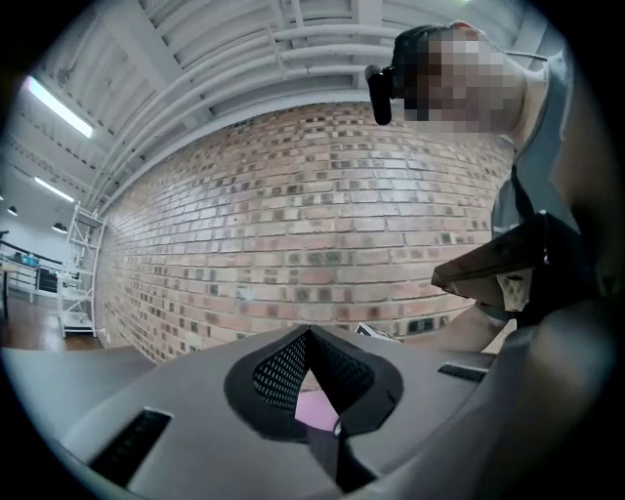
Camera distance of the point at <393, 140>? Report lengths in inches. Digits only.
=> 24.1
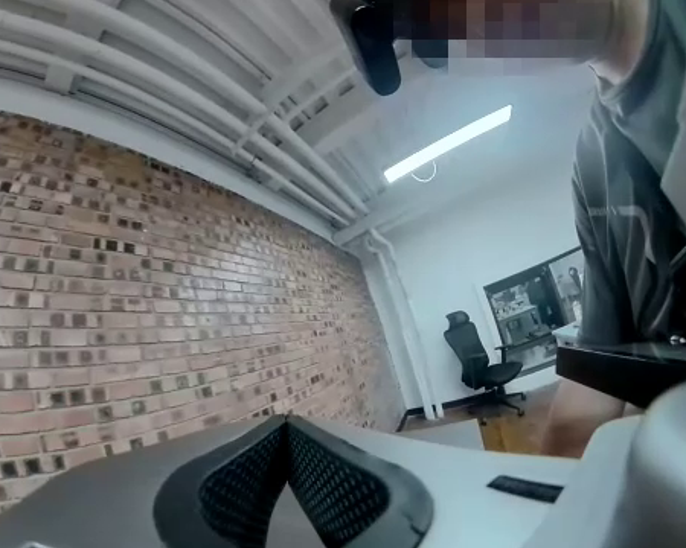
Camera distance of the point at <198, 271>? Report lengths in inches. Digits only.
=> 36.8
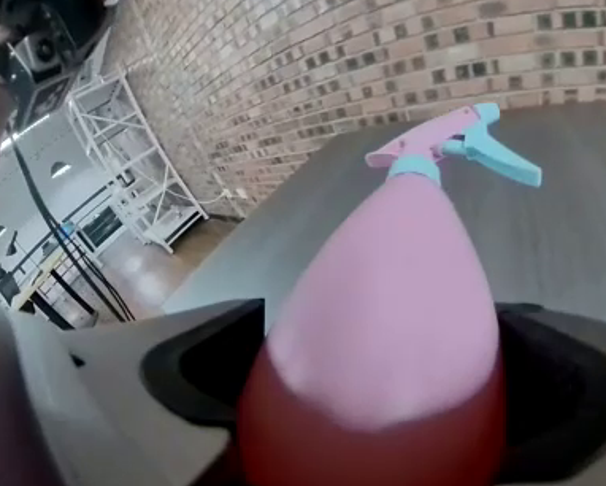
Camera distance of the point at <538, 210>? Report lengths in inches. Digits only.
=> 9.8
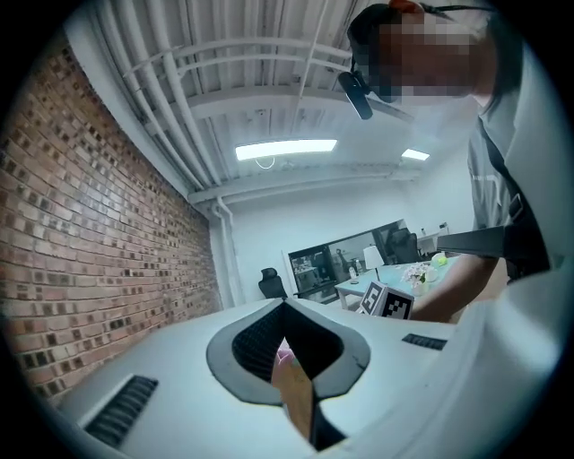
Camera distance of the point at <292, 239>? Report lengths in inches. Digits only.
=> 103.1
